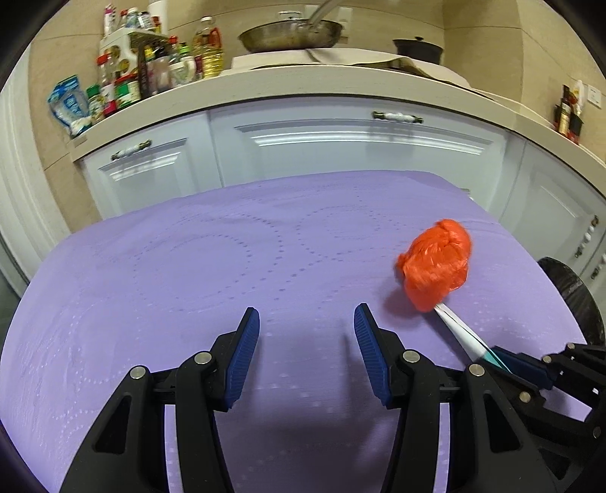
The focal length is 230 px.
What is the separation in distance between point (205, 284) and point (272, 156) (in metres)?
0.366

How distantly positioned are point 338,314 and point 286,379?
0.059 meters

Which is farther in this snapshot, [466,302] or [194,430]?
[466,302]

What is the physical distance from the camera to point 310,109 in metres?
0.395

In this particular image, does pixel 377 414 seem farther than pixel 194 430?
Yes

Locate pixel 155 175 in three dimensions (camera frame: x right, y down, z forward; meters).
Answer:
(-0.350, -0.185, 0.435)

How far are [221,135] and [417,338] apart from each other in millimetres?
483

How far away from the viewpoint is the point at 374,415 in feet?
0.348

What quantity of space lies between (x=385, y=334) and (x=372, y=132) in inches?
18.69

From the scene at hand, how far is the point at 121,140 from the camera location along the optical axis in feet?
1.164

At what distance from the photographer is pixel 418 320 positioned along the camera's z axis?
151 millimetres

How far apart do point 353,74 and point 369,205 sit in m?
0.293

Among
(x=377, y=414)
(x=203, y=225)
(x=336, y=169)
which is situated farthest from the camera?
(x=336, y=169)

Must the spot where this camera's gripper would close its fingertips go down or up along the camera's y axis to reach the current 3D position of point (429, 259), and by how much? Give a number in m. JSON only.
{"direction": "up", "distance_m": 0.032}

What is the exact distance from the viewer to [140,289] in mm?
178

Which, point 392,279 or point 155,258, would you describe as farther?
point 155,258

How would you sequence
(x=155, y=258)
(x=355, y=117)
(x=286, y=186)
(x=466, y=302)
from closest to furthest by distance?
(x=466, y=302)
(x=155, y=258)
(x=286, y=186)
(x=355, y=117)

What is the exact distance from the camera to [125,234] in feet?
0.811

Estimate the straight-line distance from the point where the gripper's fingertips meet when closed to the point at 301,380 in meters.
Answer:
0.041

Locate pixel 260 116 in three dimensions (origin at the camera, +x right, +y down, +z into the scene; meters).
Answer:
(-0.091, -0.274, 0.398)

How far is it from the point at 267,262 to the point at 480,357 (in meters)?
0.183

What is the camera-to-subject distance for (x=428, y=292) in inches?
5.21

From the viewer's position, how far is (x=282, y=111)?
394 mm

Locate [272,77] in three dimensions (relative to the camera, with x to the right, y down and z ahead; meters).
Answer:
(-0.063, -0.324, 0.333)

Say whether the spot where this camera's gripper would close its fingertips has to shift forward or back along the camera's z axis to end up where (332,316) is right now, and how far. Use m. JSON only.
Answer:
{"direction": "forward", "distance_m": 0.028}

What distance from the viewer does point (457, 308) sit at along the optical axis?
0.152 metres

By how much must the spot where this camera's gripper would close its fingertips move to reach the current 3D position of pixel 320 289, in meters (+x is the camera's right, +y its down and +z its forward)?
(0.011, -0.008, 0.047)
